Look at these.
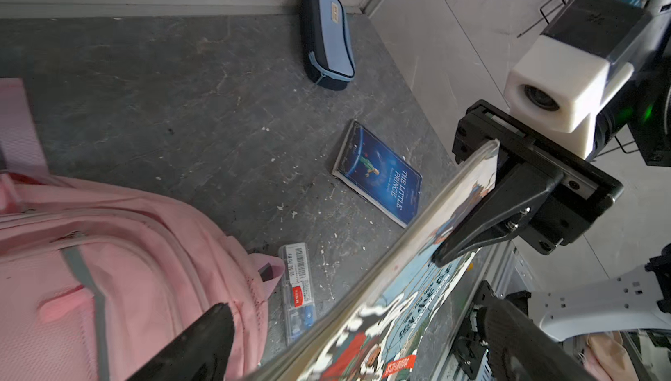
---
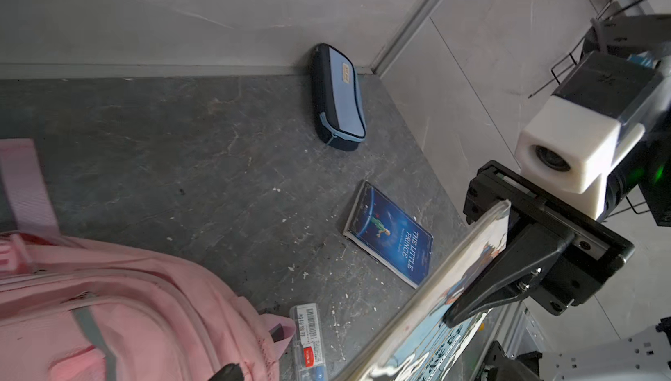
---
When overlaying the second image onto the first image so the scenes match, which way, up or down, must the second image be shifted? Up
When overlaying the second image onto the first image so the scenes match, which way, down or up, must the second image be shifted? Up
